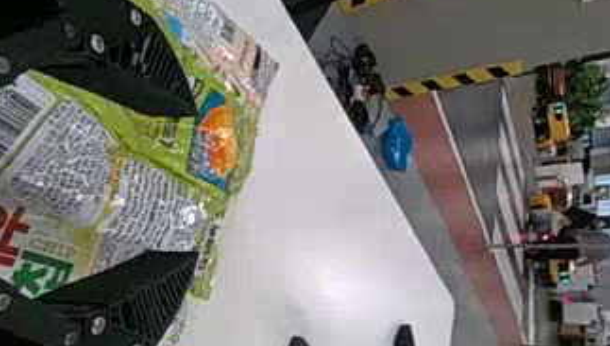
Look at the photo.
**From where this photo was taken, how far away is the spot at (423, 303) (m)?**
0.9

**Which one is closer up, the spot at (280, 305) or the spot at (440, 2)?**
spot at (280, 305)

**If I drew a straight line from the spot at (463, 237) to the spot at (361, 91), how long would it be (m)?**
2.6

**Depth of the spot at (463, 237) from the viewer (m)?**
4.2

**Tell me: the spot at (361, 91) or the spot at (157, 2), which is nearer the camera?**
spot at (157, 2)

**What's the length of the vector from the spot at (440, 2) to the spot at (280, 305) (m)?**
2.0

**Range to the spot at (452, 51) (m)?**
2.2

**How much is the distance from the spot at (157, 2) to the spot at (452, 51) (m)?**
2.1

